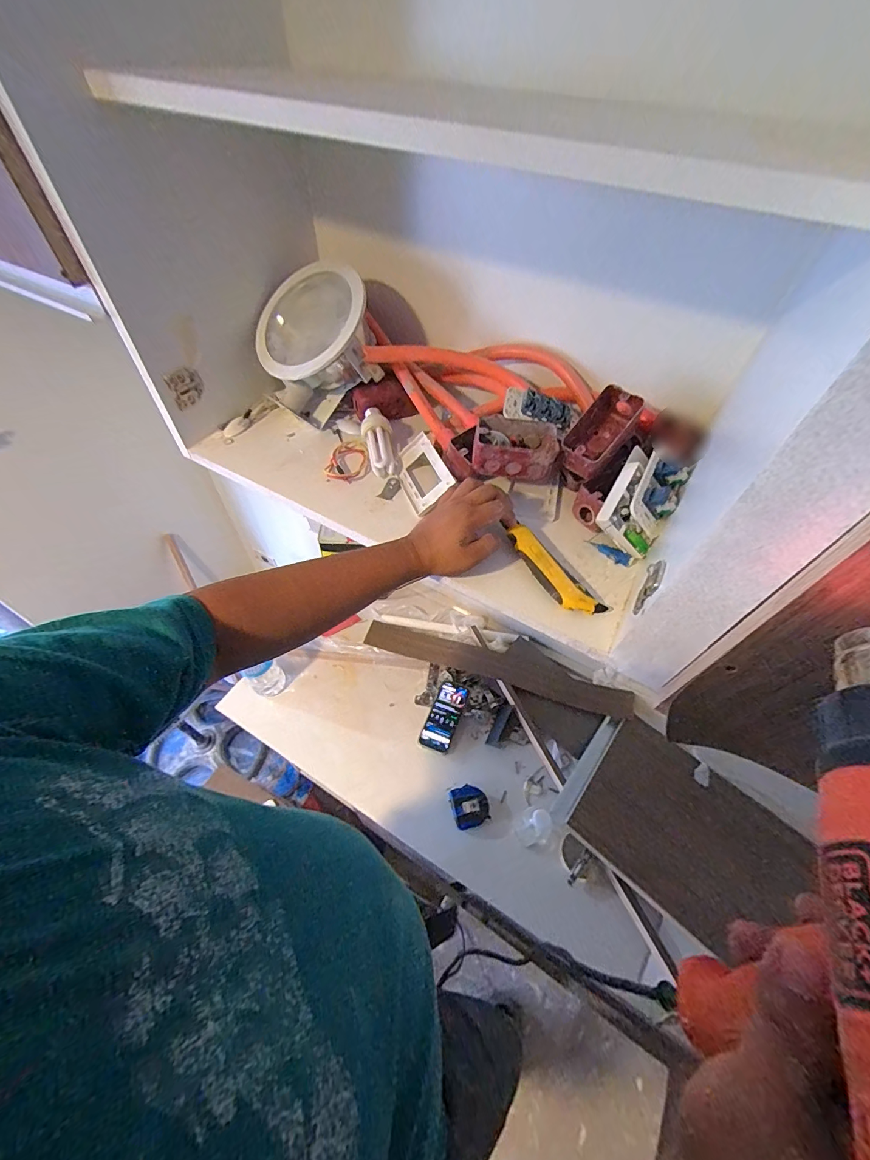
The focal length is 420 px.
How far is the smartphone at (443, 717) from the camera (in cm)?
100.2
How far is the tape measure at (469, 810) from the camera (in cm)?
88.9
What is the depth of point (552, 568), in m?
0.486
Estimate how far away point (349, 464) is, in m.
0.618
